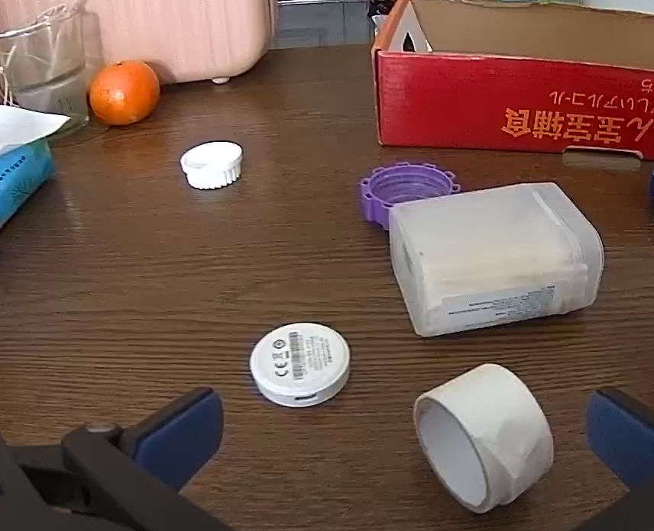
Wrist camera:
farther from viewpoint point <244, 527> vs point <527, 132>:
point <527, 132>
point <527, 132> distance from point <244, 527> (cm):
30.7
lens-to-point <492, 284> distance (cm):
22.4
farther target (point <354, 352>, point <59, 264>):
point <59, 264>
